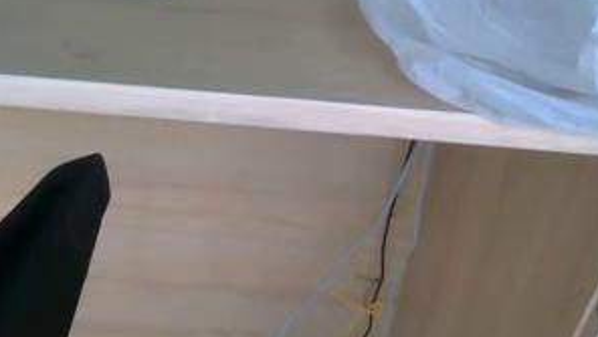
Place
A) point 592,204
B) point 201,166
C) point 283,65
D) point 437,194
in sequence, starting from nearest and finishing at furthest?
point 283,65, point 592,204, point 437,194, point 201,166

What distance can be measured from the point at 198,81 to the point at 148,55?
0.137 ft

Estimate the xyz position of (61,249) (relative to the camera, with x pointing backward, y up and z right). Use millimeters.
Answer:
(-106, -13, -38)

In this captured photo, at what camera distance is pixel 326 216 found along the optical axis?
3.118 feet

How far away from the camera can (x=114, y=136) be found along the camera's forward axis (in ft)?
2.91

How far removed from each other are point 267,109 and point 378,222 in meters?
0.63

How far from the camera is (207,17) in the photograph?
1.353ft

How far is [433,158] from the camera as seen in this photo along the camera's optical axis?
848mm

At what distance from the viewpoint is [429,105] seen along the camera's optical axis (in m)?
0.33

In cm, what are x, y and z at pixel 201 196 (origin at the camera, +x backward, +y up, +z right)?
(-93.8, -4.3, -14.1)

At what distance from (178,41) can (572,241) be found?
30.5 cm

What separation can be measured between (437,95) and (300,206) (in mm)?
618

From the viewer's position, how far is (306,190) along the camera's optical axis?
0.92 meters

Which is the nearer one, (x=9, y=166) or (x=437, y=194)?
(x=437, y=194)

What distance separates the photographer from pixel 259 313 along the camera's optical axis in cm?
106.6

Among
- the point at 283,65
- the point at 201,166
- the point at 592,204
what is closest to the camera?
the point at 283,65

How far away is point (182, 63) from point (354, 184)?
1.924 feet

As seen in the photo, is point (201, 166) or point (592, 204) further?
point (201, 166)

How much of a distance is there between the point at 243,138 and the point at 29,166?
305 mm

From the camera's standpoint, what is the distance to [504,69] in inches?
12.27

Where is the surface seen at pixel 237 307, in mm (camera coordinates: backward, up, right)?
(-1062, -230, -102)

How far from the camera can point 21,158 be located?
0.91 m
